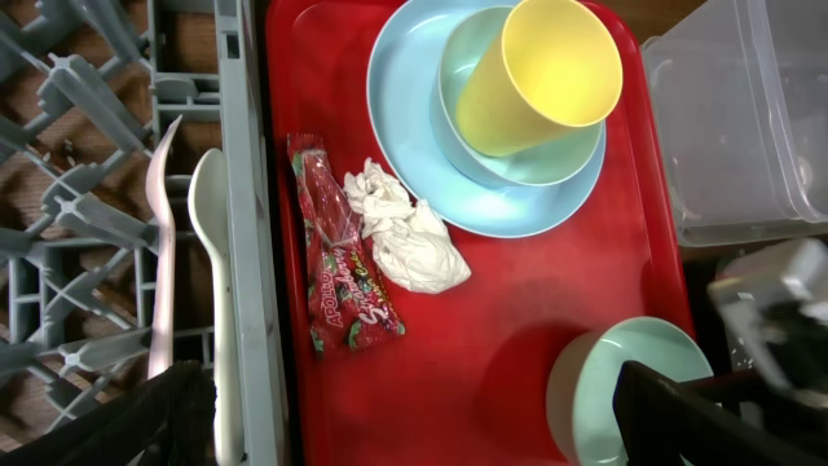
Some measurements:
Prompt: Give me the depth of the red serving tray near (519, 311).
Response: 29.4 cm.

Prompt: Please tell me the depth of the yellow cup near (544, 78) as seen from the camera.
Response: 24.7 cm.

Prompt: Not the pixel distance, the real one: how far is the light blue plate near (414, 143) from the red serving tray near (519, 311)?
Response: 13.7 cm.

Prompt: What would the crumpled white napkin near (408, 240) measure tip to tip?
Response: 8.7 cm.

Prompt: Before the grasp: does the crumpled white napkin near (408, 240) fit within a 7.6 cm grip aperture?
Response: Yes.

Prompt: Is it the crumpled white napkin near (408, 240) or the white fork near (164, 246) that's closer to the camera?
Response: The white fork.

